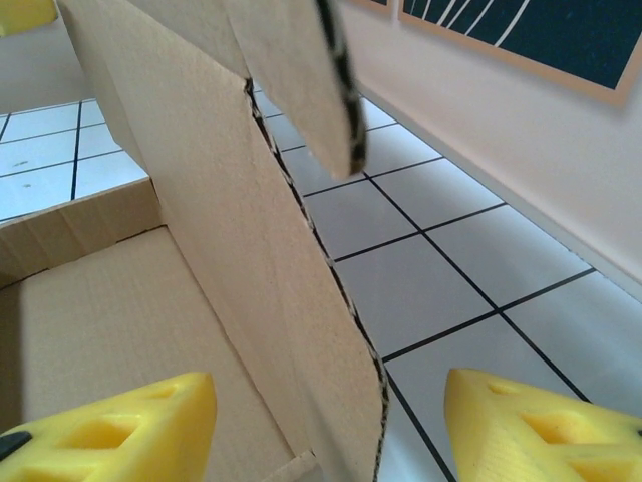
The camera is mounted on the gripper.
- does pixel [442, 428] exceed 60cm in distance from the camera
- No.
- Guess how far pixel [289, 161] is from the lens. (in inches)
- 18.2in.
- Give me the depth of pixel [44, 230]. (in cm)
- 32.4cm.
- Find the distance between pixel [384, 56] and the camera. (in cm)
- 58.0cm.
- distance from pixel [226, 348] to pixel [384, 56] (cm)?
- 49.1cm.
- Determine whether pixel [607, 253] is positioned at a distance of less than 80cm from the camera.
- Yes.
